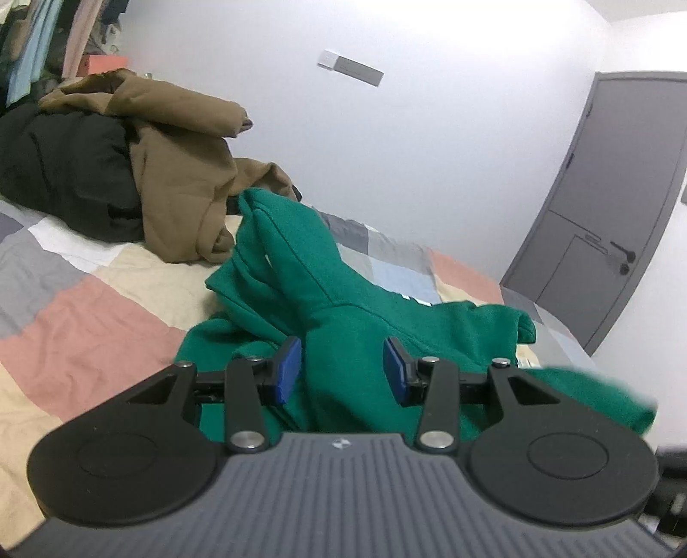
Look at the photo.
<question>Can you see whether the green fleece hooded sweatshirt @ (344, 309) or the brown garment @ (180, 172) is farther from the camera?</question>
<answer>the brown garment</answer>
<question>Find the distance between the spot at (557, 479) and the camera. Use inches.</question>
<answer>approx. 1.6 inches</answer>
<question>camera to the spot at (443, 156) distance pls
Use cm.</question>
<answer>approx. 167.1 centimeters</answer>
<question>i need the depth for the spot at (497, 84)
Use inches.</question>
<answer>approx. 56.8 inches</answer>
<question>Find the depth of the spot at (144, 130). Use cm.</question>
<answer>approx. 43.8 centimeters</answer>
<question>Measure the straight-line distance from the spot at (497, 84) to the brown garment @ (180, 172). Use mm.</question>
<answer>approx. 1778 millimeters</answer>
